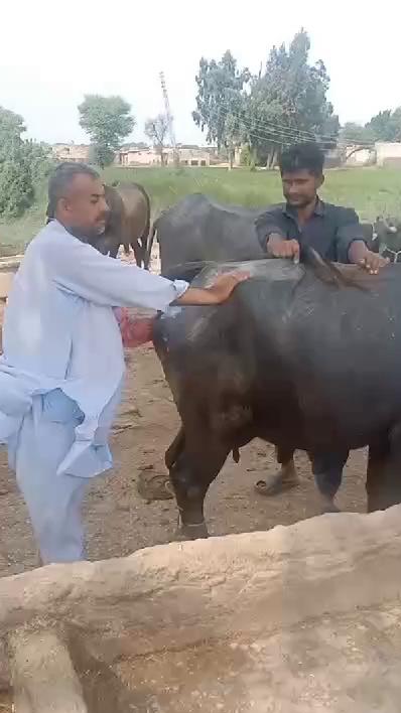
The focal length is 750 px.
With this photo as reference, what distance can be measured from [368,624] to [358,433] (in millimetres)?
815

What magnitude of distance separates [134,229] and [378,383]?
6653 millimetres

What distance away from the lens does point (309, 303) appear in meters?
2.89

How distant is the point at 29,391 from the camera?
89.8 inches

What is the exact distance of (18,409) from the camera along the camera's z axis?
7.56ft

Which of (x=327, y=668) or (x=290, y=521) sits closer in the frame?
(x=327, y=668)

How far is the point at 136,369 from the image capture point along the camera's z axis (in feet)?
19.4

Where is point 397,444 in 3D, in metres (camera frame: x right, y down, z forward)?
(0.79, 0.35, 3.02)

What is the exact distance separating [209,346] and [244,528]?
107 cm

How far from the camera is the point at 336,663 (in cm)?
229

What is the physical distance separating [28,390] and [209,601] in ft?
2.77

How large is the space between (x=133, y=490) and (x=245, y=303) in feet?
4.77

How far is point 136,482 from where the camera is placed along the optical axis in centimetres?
395

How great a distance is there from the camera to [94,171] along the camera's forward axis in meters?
2.31

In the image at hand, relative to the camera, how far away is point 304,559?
7.64ft

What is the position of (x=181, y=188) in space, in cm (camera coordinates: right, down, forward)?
(-25, -221, 997)

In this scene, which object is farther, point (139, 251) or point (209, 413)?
point (139, 251)

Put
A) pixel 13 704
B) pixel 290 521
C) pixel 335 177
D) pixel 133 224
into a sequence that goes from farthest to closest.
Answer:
pixel 133 224
pixel 335 177
pixel 290 521
pixel 13 704

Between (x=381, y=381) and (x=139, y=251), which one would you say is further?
(x=139, y=251)

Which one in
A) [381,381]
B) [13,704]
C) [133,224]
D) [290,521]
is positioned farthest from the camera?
[133,224]

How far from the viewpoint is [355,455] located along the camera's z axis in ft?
14.3

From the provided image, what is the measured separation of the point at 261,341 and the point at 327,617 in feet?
3.36

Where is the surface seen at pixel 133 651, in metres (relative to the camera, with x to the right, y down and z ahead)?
(-0.20, 0.88, 2.22)
